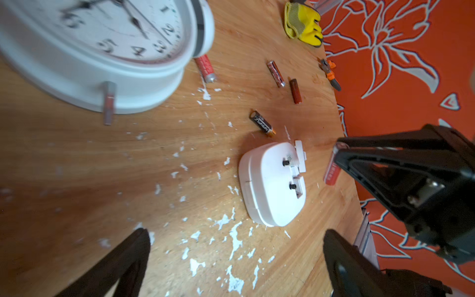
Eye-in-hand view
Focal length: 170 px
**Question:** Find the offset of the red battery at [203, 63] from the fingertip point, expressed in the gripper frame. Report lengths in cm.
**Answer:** 4.1 centimetres to the left, then 7.9 centimetres up, then 14.1 centimetres forward

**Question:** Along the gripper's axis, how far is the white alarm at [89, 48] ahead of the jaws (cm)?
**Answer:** 3.2 centimetres

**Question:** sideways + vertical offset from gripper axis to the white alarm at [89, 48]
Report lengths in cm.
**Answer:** 7.6 centimetres to the left, then 9.0 centimetres up

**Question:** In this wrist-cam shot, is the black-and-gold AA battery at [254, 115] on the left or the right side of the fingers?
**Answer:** right

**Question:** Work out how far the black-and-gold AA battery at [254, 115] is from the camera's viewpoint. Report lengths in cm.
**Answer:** 23.3 centimetres

